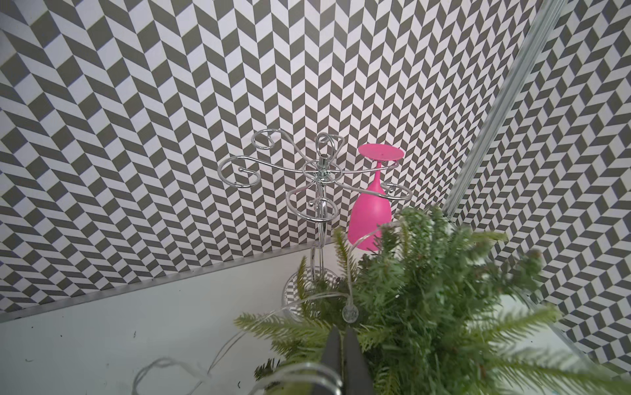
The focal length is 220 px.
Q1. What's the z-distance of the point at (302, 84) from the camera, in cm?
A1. 40.8

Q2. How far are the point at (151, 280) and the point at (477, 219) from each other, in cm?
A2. 93.1

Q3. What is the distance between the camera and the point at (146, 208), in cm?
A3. 44.3

